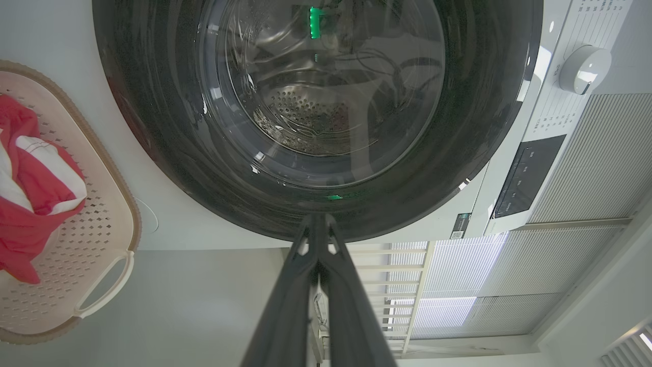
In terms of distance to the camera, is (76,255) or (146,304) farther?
(146,304)

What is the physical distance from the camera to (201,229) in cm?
45.8

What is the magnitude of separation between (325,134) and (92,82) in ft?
1.14

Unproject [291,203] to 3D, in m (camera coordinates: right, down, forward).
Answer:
(-0.061, 0.015, 0.428)

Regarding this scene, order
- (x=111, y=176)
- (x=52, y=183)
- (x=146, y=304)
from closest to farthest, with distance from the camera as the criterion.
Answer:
1. (x=52, y=183)
2. (x=111, y=176)
3. (x=146, y=304)

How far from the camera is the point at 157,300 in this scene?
2.179 ft

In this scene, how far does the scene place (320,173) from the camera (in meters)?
0.42

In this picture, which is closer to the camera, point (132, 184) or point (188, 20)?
point (188, 20)

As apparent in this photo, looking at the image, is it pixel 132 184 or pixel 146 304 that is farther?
pixel 146 304

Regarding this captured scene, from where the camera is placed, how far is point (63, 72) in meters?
0.34

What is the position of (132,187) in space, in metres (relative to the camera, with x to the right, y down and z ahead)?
(-0.343, -0.012, 0.425)

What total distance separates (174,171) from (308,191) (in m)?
0.21

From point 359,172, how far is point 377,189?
0.04 metres

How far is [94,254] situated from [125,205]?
9.3 centimetres

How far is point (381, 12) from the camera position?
28.7cm

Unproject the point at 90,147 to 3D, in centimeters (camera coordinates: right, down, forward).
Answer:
(-35.4, -7.1, 35.5)

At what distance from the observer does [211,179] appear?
1.261 ft

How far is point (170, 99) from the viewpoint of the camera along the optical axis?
1.023 ft

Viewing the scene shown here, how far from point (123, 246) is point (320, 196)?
34.9 centimetres

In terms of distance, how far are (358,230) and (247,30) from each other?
32.3 cm

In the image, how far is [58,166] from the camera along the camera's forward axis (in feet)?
0.90

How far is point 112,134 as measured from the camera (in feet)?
1.24

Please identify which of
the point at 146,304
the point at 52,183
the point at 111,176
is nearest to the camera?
the point at 52,183
